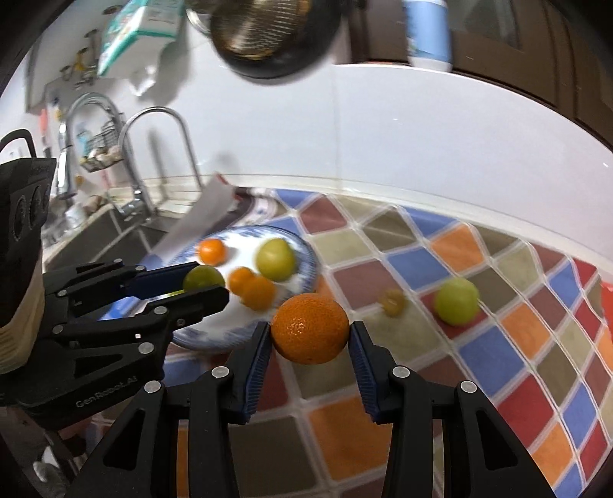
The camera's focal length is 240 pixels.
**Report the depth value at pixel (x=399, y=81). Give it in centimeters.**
Pixel (x=399, y=81) sits about 22.5 centimetres away.

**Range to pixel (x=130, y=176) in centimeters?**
Close to 44.0 centimetres.

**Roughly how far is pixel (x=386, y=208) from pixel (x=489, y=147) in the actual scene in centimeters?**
Close to 18.5 centimetres.

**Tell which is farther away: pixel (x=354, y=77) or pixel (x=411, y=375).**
It would be pixel (x=354, y=77).

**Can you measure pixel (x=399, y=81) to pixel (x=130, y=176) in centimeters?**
Roughly 60.7 centimetres.

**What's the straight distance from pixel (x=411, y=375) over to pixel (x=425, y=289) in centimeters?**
Straight line: 20.6 centimetres.

